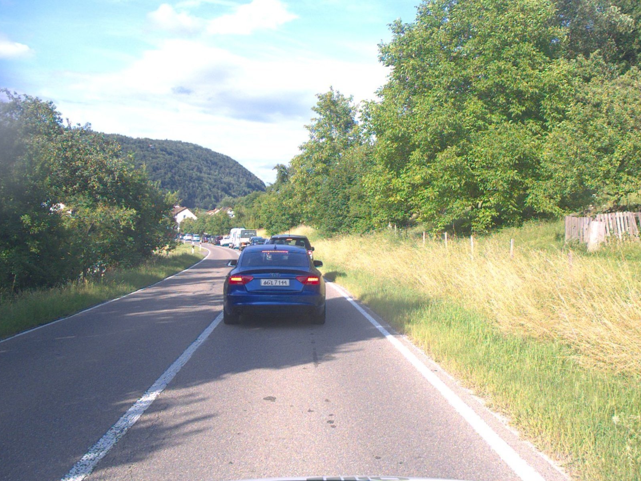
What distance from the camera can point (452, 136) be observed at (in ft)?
92.4

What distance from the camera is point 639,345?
7139mm

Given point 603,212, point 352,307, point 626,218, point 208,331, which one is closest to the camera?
point 208,331

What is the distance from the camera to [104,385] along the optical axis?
264 inches

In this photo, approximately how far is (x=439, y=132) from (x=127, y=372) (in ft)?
76.4

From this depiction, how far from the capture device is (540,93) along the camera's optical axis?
28.2m

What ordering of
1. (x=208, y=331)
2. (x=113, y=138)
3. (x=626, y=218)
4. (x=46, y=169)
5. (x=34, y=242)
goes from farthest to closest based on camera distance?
1. (x=113, y=138)
2. (x=626, y=218)
3. (x=46, y=169)
4. (x=34, y=242)
5. (x=208, y=331)

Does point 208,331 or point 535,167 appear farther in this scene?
point 535,167

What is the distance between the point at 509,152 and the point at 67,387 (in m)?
22.7

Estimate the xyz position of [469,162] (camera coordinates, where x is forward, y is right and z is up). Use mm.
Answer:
(27849, 6426, 3216)

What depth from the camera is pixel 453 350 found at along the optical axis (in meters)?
8.42

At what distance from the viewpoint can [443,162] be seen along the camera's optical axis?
1038 inches

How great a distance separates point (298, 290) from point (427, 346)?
2.49 meters

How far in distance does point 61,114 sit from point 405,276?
19.7 metres

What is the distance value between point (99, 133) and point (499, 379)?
25541 mm

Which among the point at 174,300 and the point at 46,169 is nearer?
the point at 174,300

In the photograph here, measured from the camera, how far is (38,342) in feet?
30.5

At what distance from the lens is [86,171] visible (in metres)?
26.1

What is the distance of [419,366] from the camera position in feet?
25.6

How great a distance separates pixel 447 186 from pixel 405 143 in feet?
8.84

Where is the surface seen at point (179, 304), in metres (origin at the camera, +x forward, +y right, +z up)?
(15.06, -3.27, -1.41)

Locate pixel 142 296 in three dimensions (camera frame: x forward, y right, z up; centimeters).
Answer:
(1723, -475, -140)

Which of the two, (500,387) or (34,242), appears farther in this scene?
(34,242)
